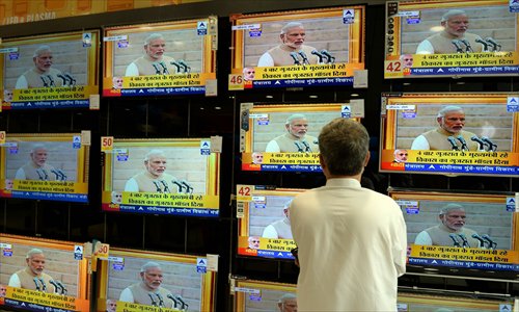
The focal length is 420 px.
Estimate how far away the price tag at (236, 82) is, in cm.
266.2
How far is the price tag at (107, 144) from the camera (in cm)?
292.8
